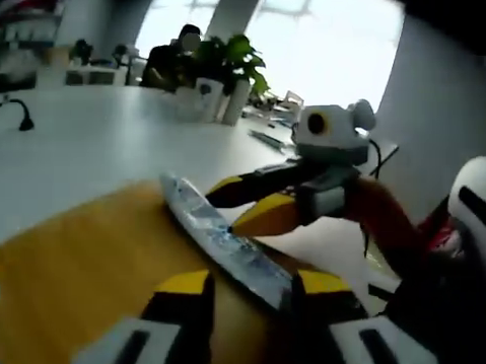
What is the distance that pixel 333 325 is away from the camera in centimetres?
5.5

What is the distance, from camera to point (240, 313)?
11.0 centimetres

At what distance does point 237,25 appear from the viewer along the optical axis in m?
2.367

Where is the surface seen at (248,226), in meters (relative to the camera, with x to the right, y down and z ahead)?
(0.003, 0.029, 0.137)

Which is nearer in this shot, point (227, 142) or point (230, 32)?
point (227, 142)

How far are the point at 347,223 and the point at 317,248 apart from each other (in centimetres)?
12.6

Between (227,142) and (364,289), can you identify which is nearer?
(364,289)

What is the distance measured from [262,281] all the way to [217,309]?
1.49 inches

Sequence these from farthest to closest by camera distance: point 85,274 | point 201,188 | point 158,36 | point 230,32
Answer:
1. point 158,36
2. point 230,32
3. point 201,188
4. point 85,274

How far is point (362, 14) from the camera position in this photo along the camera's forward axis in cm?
164.3

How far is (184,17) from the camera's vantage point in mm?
2703

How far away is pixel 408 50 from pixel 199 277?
2797 millimetres

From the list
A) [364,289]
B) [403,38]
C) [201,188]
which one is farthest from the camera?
[403,38]

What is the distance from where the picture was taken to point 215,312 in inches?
4.19

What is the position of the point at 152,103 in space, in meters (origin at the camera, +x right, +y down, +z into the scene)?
(-0.356, -0.306, 0.738)

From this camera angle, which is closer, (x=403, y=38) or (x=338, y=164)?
(x=338, y=164)

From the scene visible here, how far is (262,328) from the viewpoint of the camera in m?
0.103

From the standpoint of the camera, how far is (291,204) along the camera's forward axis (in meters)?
0.143

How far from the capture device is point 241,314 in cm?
10.9

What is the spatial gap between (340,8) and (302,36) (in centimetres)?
66.6

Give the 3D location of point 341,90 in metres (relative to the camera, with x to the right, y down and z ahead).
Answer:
(1.095, -1.031, 2.054)

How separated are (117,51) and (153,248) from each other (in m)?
3.858

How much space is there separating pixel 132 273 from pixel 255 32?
3.004 m
